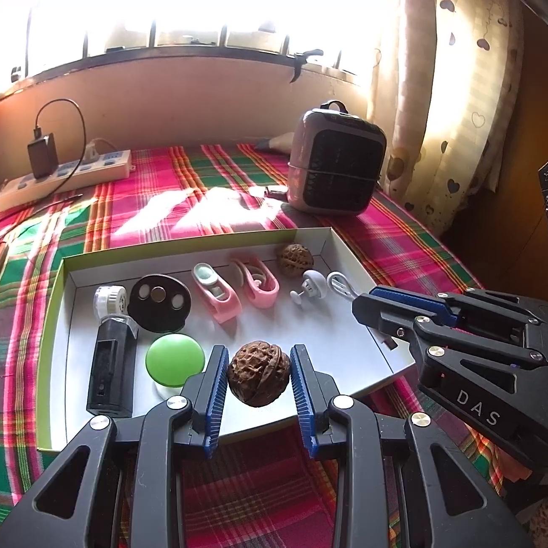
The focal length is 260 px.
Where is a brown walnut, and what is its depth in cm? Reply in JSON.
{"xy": [259, 375], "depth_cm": 10.4}
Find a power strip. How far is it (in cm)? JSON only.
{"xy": [63, 173], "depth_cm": 29.3}
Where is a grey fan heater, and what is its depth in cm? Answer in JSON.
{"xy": [337, 162], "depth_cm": 26.4}
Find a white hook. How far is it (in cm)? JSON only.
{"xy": [310, 285], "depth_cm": 20.6}
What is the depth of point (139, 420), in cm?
7.2
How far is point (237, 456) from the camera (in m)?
0.129
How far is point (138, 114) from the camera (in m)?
0.393
